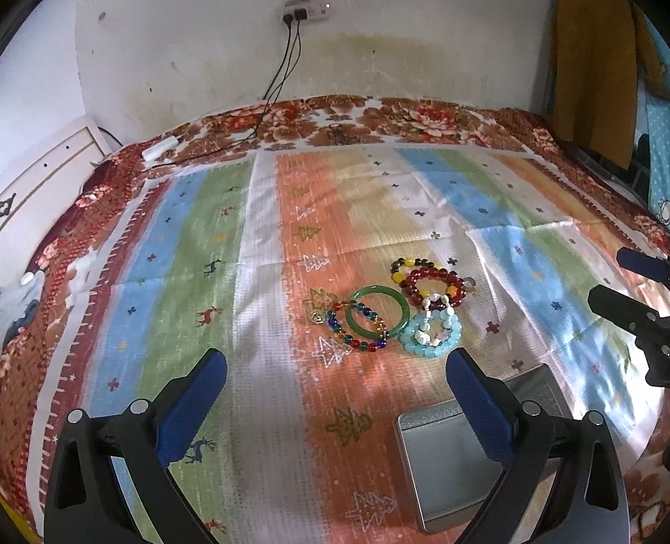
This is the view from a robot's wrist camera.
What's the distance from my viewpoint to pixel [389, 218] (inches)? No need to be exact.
17
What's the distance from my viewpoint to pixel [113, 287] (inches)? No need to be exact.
13
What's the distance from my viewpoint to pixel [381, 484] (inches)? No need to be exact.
7
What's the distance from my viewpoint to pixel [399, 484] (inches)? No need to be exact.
7
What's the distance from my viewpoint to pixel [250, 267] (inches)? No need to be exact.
14
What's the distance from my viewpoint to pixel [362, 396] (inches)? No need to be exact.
9
